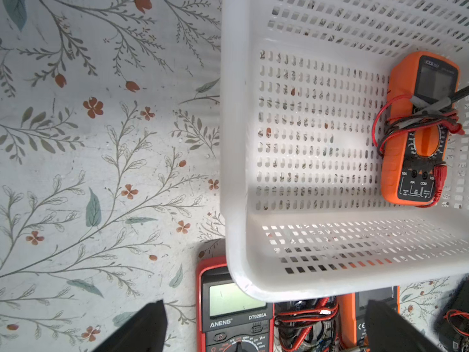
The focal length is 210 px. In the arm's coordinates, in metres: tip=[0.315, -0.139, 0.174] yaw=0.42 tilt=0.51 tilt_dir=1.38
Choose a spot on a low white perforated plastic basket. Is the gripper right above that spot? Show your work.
Low white perforated plastic basket: at (319, 238)
Where the gripper would land: (237, 264)
Error right in the image ≈ 0.101 m
Error up in the image ≈ -0.005 m (measured parallel to the ground, though from here the point appears above the landing spot)
Image right, in the arm's axes = (cos(yaw), sin(yaw)) = (cos(0.42), sin(0.42)) = (0.913, 0.408)
Image up, in the arm's axes = (-sin(yaw), cos(yaw)) = (-0.408, 0.913)
Move = error right · image right + error up · image up = 0.101 · (0.913, 0.408) + (-0.005) · (-0.408, 0.913) = (0.094, 0.037) m
Target = tip + move = (0.315, -0.139) + (0.094, 0.037) = (0.409, -0.102) m
Length of the move = √(0.094² + 0.037²) = 0.101 m
Lined up (within 0.02 m)? 0.101 ≥ 0.02, so no
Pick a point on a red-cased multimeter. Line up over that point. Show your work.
Red-cased multimeter: at (234, 318)
Where the gripper would land: (237, 264)
Error right in the image ≈ 0.010 m
Error up in the image ≈ -0.085 m
Image right, in the arm's axes = (cos(yaw), sin(yaw)) = (cos(0.42), sin(0.42)) = (0.913, 0.408)
Image up, in the arm's axes = (-sin(yaw), cos(yaw)) = (-0.408, 0.913)
Move = error right · image right + error up · image up = 0.010 · (0.913, 0.408) + (-0.085) · (-0.408, 0.913) = (0.044, -0.074) m
Target = tip + move = (0.315, -0.139) + (0.044, -0.074) = (0.359, -0.213) m
Length of the move = √(0.044² + (-0.074)²) = 0.086 m
Lined up to begin with (within 0.02 m)? 0.086 ≥ 0.02, so no
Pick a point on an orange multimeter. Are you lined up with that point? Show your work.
Orange multimeter: at (425, 76)
Where the gripper would land: (237, 264)
Error right in the image ≈ 0.243 m
Error up in the image ≈ 0.170 m
Image right, in the arm's axes = (cos(yaw), sin(yaw)) = (cos(0.42), sin(0.42)) = (0.913, 0.408)
Image up, in the arm's axes = (-sin(yaw), cos(yaw)) = (-0.408, 0.913)
Move = error right · image right + error up · image up = 0.243 · (0.913, 0.408) + 0.170 · (-0.408, 0.913) = (0.152, 0.254) m
Target = tip + move = (0.315, -0.139) + (0.152, 0.254) = (0.467, 0.115) m
Length of the move = √(0.152² + 0.254²) = 0.296 m
Lined up (within 0.02 m)? 0.296 ≥ 0.02, so no
